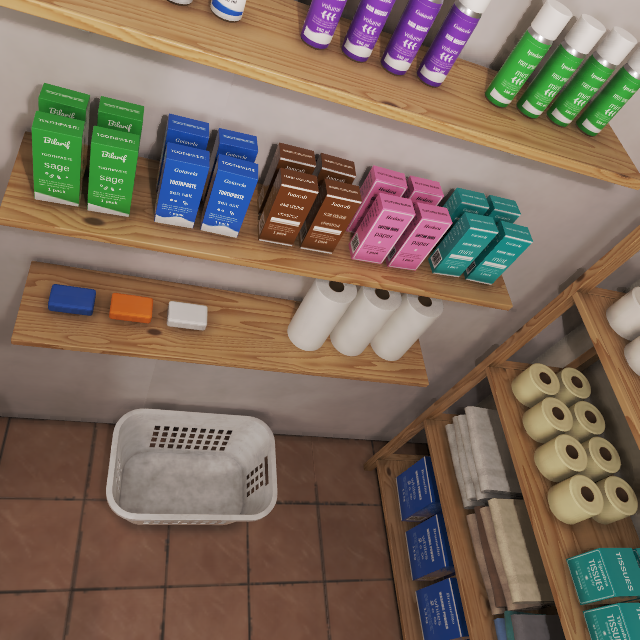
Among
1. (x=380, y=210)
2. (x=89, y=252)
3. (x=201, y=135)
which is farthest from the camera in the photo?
(x=89, y=252)

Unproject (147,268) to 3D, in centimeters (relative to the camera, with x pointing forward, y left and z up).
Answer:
(146.2, 45.4, 13.6)

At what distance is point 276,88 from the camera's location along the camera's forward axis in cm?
107.1

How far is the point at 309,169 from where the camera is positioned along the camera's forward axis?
1.106 meters

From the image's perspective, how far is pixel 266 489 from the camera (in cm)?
204.0

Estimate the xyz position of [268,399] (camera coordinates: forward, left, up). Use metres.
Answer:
(2.150, 0.199, -0.308)

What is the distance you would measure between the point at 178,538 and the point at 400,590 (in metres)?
0.852

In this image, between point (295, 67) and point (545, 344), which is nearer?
point (295, 67)

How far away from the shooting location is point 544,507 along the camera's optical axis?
1534 mm

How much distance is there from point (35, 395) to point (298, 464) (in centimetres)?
106.5

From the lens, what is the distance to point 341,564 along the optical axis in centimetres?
220.7

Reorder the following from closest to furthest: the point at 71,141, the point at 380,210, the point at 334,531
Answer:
the point at 71,141, the point at 380,210, the point at 334,531

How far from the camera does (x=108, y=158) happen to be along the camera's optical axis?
37.17 inches

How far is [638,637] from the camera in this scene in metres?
1.272

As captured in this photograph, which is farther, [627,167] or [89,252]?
[89,252]

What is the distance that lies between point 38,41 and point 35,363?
1122mm

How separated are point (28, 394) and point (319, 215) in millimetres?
1402

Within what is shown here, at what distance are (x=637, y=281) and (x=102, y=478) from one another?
195.6 centimetres

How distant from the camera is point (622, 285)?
1.734 meters

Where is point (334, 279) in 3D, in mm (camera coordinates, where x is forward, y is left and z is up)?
(1184, -31, 86)

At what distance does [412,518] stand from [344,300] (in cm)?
123.8

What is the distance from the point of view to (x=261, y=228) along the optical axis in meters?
1.135
